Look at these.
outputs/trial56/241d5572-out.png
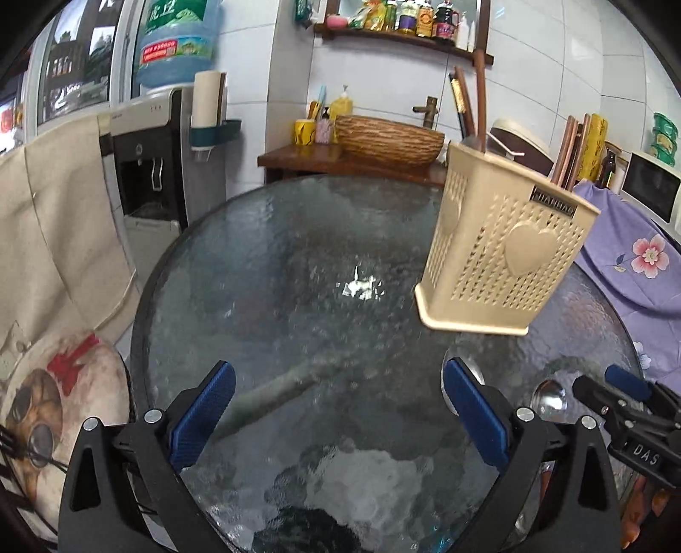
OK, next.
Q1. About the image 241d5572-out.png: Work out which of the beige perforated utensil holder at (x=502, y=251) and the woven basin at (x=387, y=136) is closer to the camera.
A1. The beige perforated utensil holder.

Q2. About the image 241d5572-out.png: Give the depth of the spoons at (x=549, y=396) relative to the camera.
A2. Roughly 15 centimetres.

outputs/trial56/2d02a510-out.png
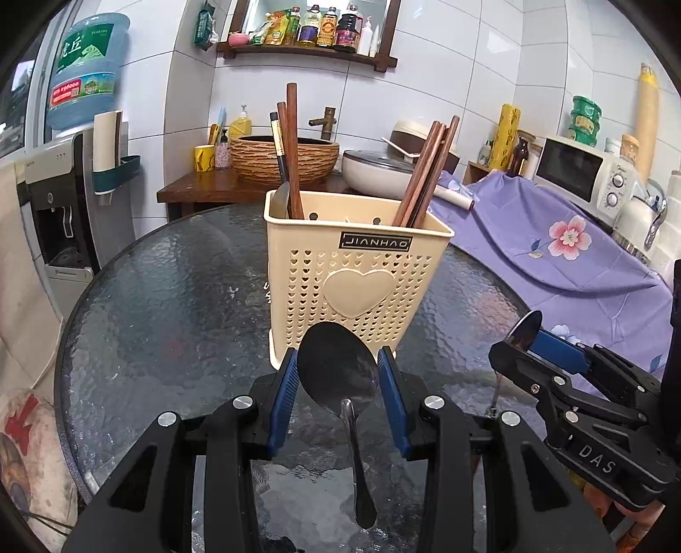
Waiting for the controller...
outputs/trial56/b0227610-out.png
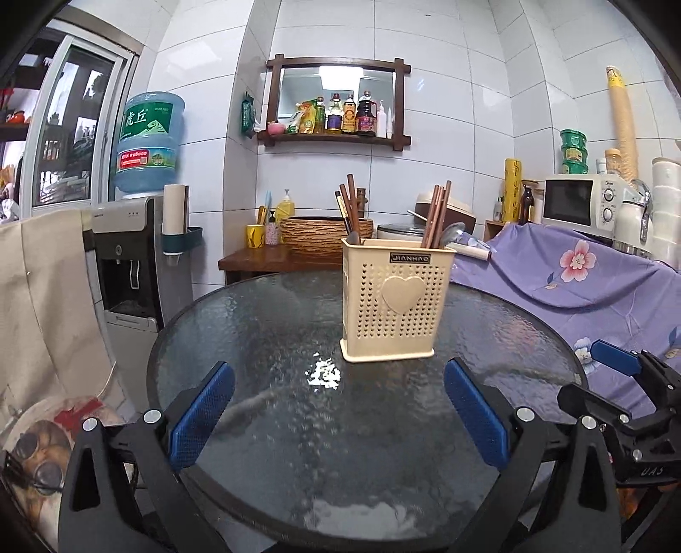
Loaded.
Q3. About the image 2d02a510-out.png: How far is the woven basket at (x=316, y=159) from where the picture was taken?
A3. Roughly 73 centimetres.

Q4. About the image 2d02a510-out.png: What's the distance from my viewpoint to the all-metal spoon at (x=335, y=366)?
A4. Roughly 12 centimetres.

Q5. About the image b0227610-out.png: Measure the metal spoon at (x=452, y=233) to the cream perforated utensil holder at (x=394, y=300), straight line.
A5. Roughly 13 centimetres.

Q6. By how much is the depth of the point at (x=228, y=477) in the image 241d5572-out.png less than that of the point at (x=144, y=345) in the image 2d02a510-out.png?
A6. 11 centimetres.

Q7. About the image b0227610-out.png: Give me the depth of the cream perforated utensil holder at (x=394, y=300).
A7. Roughly 32 centimetres.

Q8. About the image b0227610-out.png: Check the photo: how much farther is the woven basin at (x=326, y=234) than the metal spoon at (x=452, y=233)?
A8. Roughly 58 centimetres.

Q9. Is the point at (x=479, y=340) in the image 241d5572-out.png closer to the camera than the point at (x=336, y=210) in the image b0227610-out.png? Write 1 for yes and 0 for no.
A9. 1

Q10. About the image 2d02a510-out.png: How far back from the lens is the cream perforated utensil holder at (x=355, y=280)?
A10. Roughly 19 centimetres.

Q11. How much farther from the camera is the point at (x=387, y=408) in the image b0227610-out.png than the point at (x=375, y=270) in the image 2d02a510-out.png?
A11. 7 centimetres.

